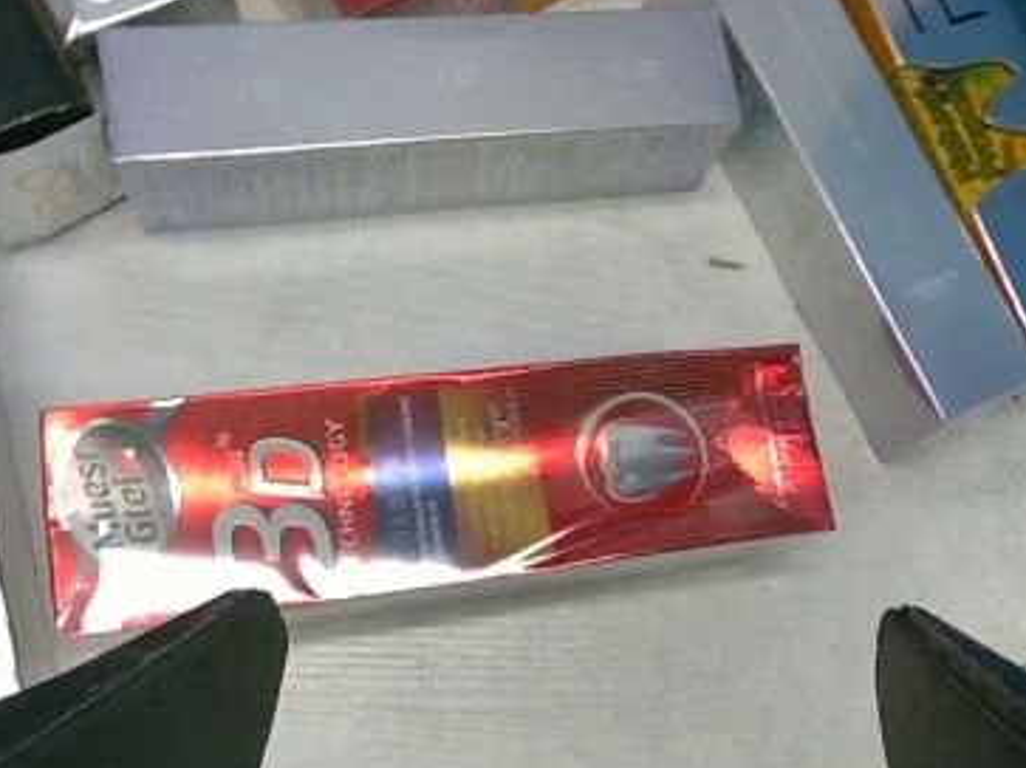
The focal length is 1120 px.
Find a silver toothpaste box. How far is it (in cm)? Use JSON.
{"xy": [320, 120], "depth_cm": 28.7}
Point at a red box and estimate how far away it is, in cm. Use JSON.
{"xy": [332, 492], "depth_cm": 27.1}
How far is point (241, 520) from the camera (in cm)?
26.5
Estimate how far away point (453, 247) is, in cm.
33.3
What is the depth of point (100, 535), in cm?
25.8
